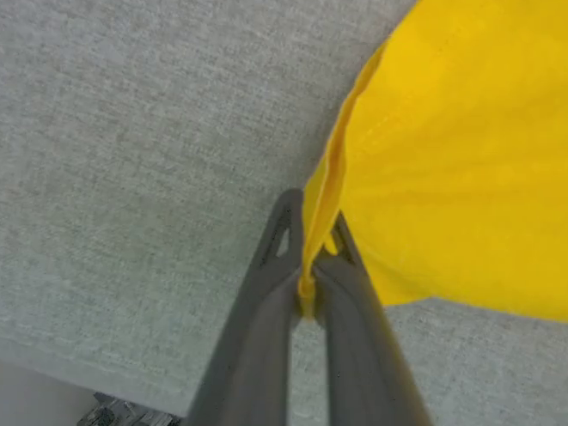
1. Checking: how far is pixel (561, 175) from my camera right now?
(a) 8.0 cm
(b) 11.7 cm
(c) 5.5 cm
b
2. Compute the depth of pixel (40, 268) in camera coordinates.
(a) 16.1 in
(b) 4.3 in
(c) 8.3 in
b
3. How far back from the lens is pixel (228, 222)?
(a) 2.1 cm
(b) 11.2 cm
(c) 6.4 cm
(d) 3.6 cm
b
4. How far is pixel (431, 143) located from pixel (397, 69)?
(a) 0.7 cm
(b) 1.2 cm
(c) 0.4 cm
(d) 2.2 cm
d
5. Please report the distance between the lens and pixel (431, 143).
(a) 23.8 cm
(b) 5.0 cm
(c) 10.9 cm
c
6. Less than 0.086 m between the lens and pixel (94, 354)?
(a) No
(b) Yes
a
